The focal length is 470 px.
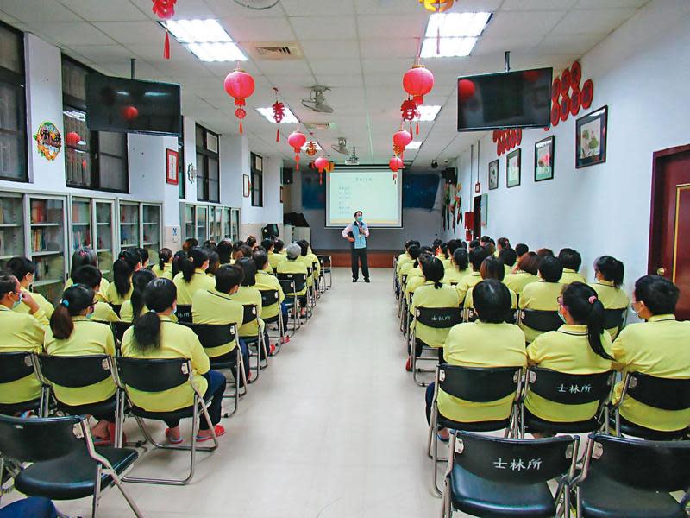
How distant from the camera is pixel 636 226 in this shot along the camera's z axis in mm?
4066

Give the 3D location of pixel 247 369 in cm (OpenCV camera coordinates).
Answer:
(-81, 92, 387)

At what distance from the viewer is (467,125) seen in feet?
15.7

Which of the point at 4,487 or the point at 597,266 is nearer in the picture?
the point at 4,487

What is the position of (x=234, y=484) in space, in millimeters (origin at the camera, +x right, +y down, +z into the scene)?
(-596, 1213, 2506)

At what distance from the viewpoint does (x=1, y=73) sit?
14.6 ft

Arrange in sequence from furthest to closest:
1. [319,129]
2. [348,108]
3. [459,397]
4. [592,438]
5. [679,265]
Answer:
[319,129] > [348,108] > [679,265] > [459,397] > [592,438]

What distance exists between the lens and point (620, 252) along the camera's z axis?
4.32m

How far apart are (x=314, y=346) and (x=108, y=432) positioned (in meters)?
2.58

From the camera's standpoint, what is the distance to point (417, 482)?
8.34ft

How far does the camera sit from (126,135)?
712cm

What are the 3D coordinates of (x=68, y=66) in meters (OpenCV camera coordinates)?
(-3.28, -2.29, 5.53)

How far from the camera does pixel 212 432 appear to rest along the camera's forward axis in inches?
109

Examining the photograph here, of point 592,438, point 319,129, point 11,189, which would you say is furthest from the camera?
point 319,129

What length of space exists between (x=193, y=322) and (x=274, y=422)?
3.11 ft

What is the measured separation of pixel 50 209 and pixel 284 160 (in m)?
10.5

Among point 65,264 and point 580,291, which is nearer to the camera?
point 580,291

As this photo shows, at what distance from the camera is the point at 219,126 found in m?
9.59

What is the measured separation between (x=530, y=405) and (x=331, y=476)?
1142 mm

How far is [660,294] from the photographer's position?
7.39 ft

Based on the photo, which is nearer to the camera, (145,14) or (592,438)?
(592,438)

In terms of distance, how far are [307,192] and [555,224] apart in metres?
12.4

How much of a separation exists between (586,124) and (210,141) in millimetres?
7655
